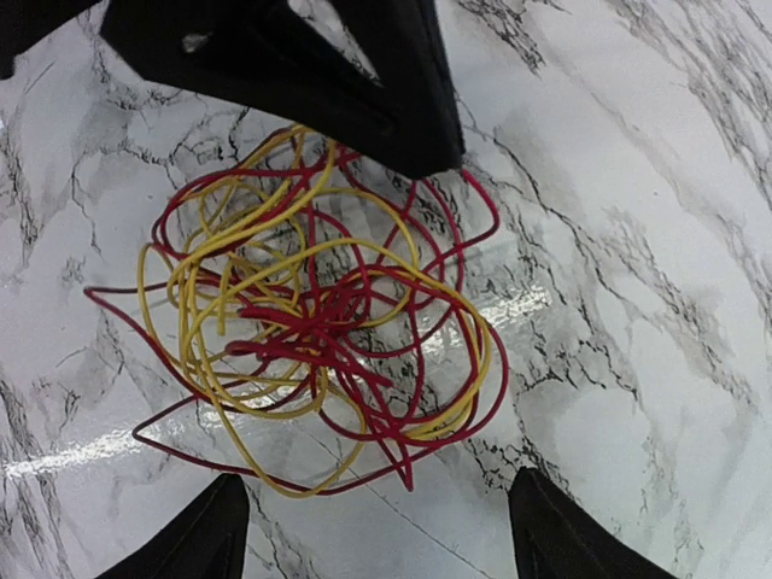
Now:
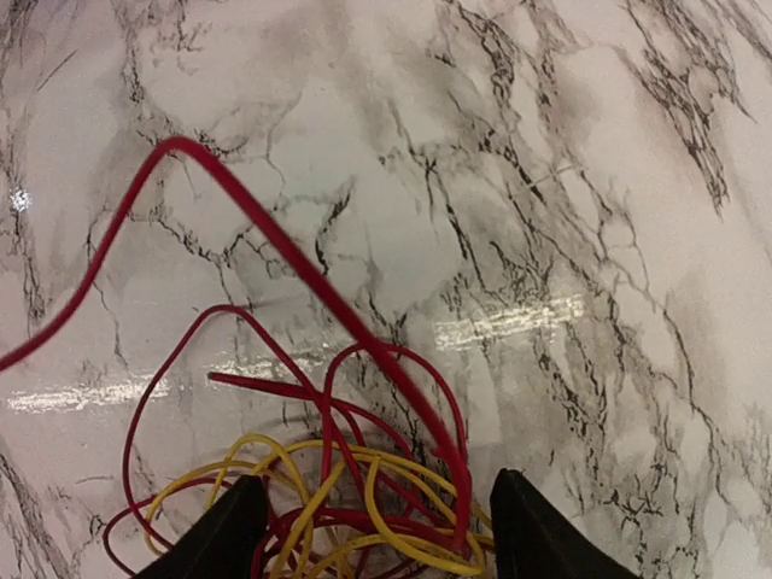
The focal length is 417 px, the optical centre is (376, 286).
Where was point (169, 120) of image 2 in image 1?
[129, 88]
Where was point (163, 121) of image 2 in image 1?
[125, 89]
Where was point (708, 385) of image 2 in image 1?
[555, 192]
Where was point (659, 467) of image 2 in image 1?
[526, 259]
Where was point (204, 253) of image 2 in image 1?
[156, 161]
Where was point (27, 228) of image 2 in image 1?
[23, 183]
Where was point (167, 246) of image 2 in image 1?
[130, 164]
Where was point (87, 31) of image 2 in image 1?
[62, 46]
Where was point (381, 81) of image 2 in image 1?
hidden
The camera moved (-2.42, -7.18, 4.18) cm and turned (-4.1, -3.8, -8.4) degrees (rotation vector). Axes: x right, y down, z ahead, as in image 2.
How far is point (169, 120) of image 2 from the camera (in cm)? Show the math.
In image 1: (129, 88)
Lens distortion: too large to triangulate
Estimated depth ≈ 13.1 cm
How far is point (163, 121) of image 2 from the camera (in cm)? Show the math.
In image 1: (125, 89)
Lens distortion: too large to triangulate
Estimated depth ≈ 13.2 cm
